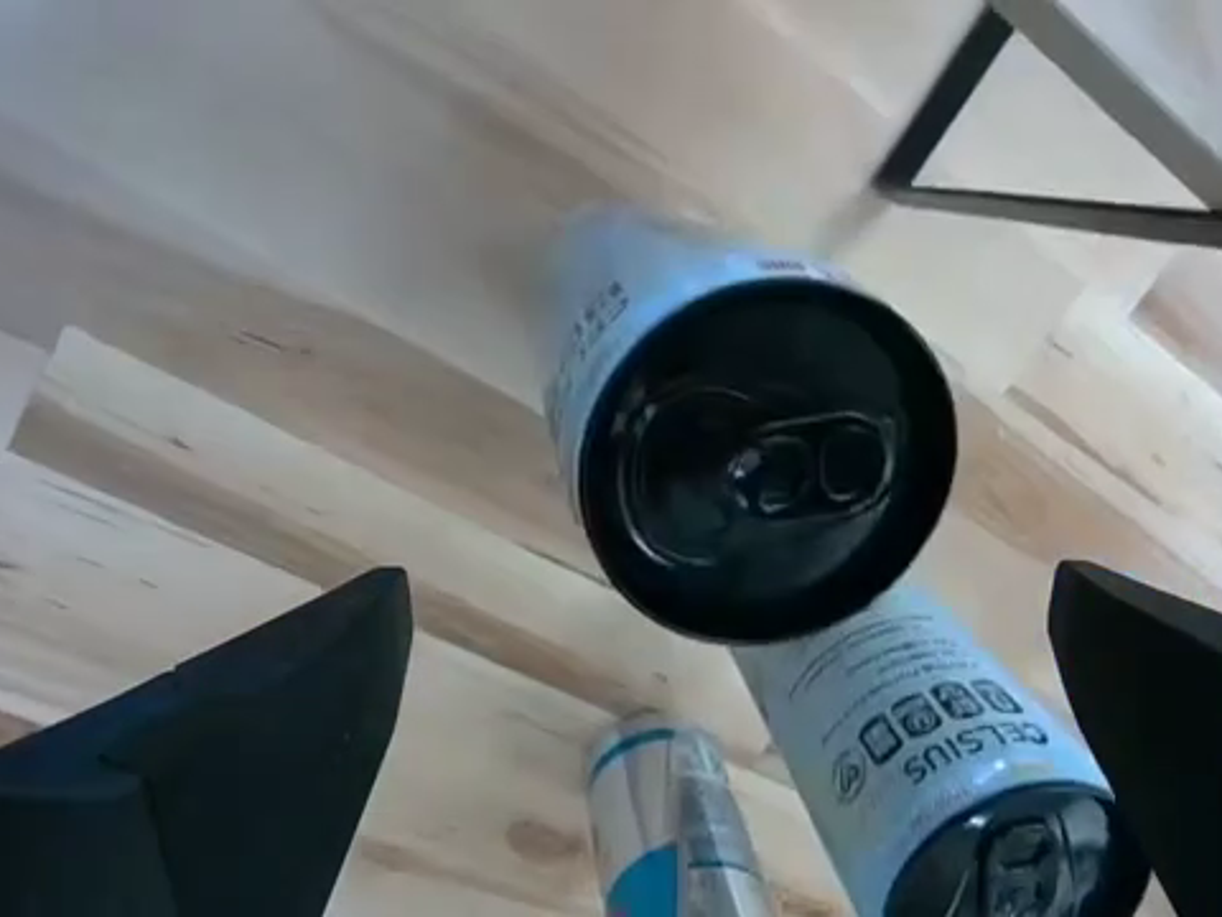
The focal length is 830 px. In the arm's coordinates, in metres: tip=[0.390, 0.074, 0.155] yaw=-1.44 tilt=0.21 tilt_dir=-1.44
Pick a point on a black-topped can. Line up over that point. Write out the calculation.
Black-topped can: at (752, 419)
Spot straight below the gripper: (704, 568)
Offset right in the image: about 0.007 m
Offset up in the image: about 0.022 m
Image right, in the arm's axes = (cos(yaw), sin(yaw)) = (cos(-1.44), sin(-1.44)) = (0.130, -0.991)
Image up, in the arm's axes = (-sin(yaw), cos(yaw)) = (0.991, 0.130)
Move = offset right * image right + offset up * image up = 0.007 * (0.130, -0.991) + 0.022 * (0.991, 0.130) = (0.023, -0.004) m
New position = tip + move = (0.390, 0.074) + (0.023, -0.004) = (0.413, 0.070) m
Distance to move = sqrt(0.023^2 + (-0.004)^2) = 0.023 m
Lined up before the move (within 0.02 m)? 0.023 >= 0.02, so no
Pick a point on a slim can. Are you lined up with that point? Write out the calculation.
Slim can: at (678, 867)
Spot straight below the gripper: (704, 568)
Offset right in the image: about 0.017 m (measured in the arm's xy plane; from this camera angle, the point appears left of the landing spot)
Offset up in the image: about -0.142 m
Image right, in the arm's axes = (cos(yaw), sin(yaw)) = (cos(-1.44), sin(-1.44)) = (0.130, -0.991)
Image up, in the arm's axes = (-sin(yaw), cos(yaw)) = (0.991, 0.130)
Move = offset right * image right + offset up * image up = 0.017 * (0.130, -0.991) + (-0.142) * (0.991, 0.130) = (-0.139, -0.035) m
New position = tip + move = (0.390, 0.074) + (-0.139, -0.035) = (0.251, 0.039) m
Distance to move = sqrt((-0.139)^2 + (-0.035)^2) = 0.143 m
Lined up (within 0.02 m)? 0.143 >= 0.02, so no
